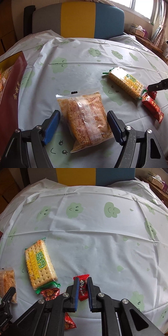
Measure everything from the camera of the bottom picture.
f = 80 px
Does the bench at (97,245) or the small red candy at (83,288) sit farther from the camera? bench
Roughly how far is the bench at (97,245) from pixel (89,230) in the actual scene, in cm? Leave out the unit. 4.0
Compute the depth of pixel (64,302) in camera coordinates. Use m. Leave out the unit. 0.066
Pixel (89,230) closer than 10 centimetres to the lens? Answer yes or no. no
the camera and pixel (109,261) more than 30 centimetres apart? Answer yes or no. no
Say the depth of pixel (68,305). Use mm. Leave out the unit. 62
